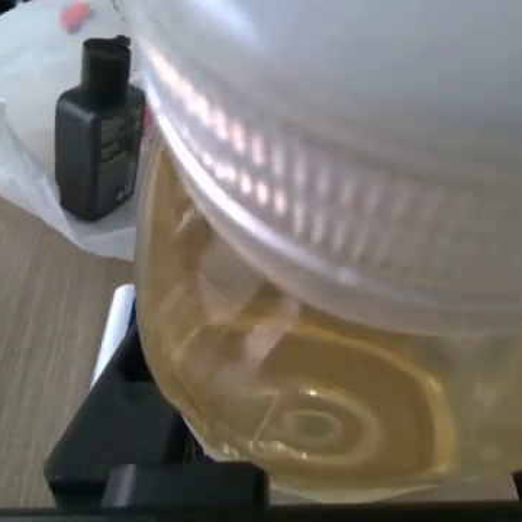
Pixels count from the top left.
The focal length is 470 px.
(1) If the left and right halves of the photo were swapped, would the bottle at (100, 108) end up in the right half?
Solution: yes
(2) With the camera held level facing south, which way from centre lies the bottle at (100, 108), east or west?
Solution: east
